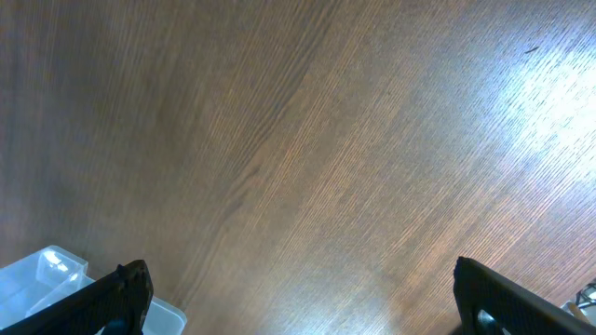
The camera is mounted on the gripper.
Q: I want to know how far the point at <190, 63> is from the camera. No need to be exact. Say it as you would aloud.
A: Thirty-three centimetres.
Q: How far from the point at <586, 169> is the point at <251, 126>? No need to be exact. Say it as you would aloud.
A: Thirty-four centimetres.
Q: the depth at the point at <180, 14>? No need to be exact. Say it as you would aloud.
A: Thirty-one centimetres.
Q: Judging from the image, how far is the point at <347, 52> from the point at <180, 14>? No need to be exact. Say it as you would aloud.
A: Eighteen centimetres.
